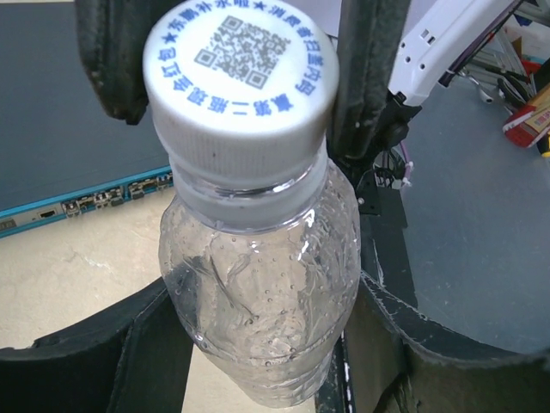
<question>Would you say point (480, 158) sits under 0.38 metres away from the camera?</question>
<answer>No.</answer>
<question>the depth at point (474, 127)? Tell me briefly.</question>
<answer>The camera is separated from point (474, 127) by 0.724 metres.</answer>
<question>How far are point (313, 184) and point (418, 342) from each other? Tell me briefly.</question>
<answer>The distance from point (313, 184) to point (418, 342) is 0.038 metres.</answer>
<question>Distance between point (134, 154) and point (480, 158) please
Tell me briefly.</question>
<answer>The straight-line distance between point (134, 154) and point (480, 158) is 0.603 metres.</answer>
